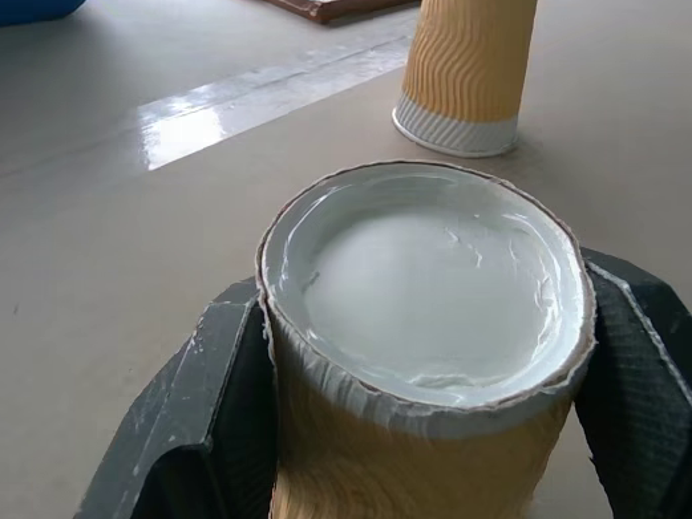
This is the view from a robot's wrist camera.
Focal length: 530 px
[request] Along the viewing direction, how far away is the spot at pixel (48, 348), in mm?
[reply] 168 millimeters
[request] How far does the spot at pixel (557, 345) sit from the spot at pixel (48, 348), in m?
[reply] 0.15 meters
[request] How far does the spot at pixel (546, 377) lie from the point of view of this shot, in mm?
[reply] 69 millimeters
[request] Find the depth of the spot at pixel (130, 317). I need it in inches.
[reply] 7 inches
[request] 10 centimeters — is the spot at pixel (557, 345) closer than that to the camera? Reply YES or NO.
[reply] YES
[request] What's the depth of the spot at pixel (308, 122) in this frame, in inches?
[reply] 11 inches
